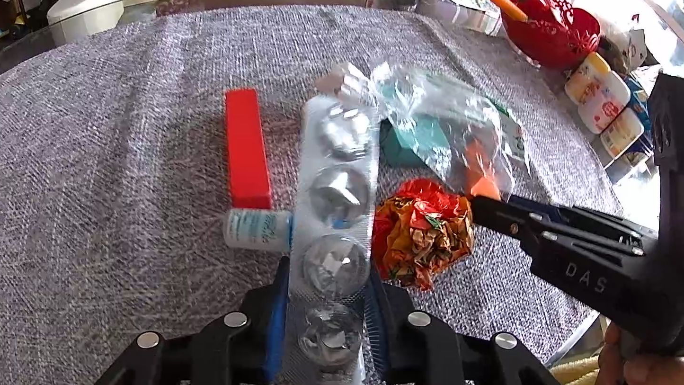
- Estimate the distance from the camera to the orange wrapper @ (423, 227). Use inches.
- The camera is 5 inches from the orange wrapper @ (423, 227).
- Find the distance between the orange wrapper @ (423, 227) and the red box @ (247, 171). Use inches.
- About 3 inches apart.
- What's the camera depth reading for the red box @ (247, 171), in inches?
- The red box @ (247, 171) sits about 6 inches away.
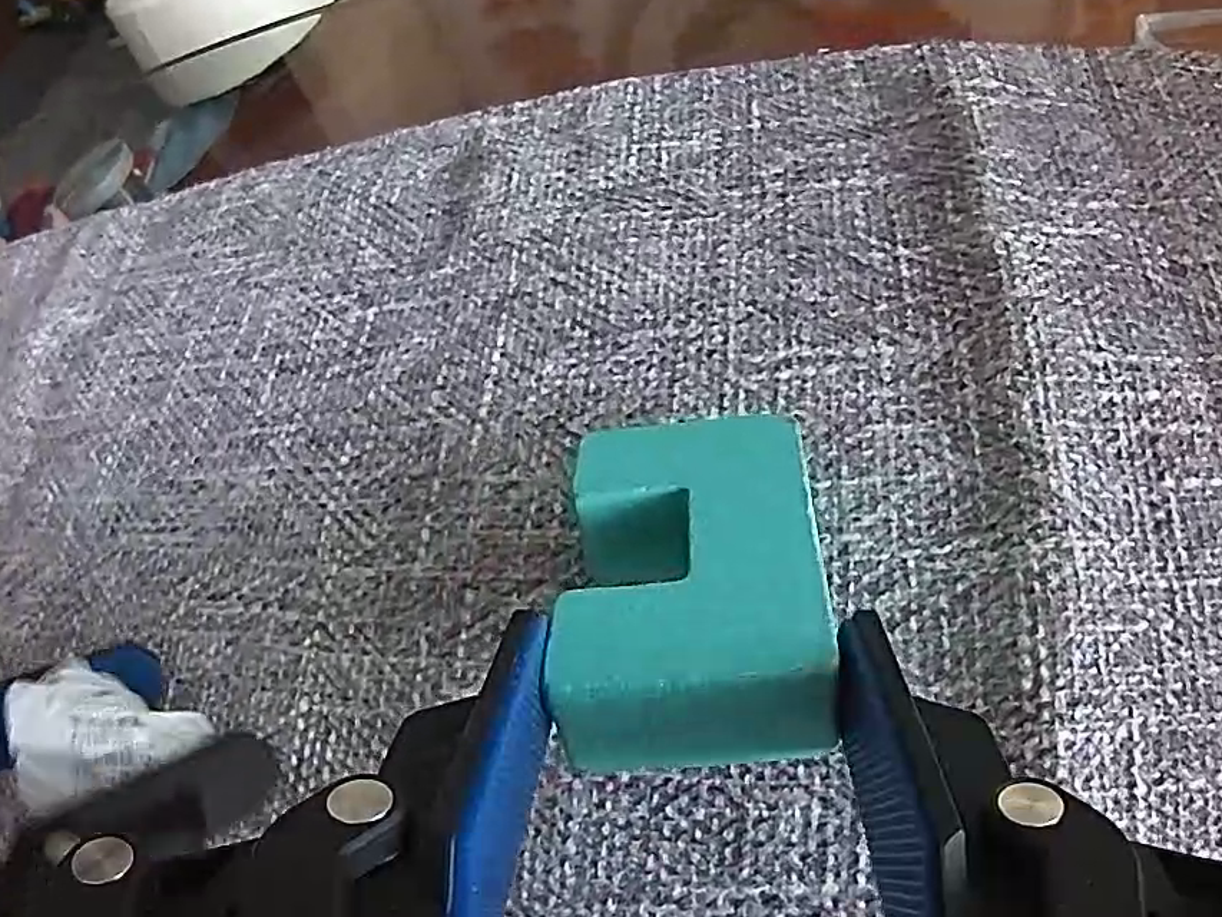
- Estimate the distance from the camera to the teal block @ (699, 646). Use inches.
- The camera is 4 inches from the teal block @ (699, 646).
